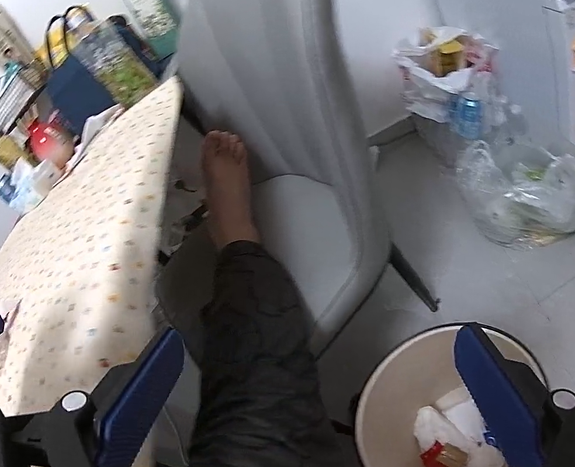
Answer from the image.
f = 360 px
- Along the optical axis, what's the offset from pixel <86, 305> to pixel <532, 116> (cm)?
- 53.2 cm
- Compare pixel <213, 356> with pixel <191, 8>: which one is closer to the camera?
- pixel <213, 356>
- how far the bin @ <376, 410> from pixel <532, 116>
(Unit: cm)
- 86.9 cm
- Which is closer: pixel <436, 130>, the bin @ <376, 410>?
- the bin @ <376, 410>
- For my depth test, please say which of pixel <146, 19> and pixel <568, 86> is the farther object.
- pixel <146, 19>
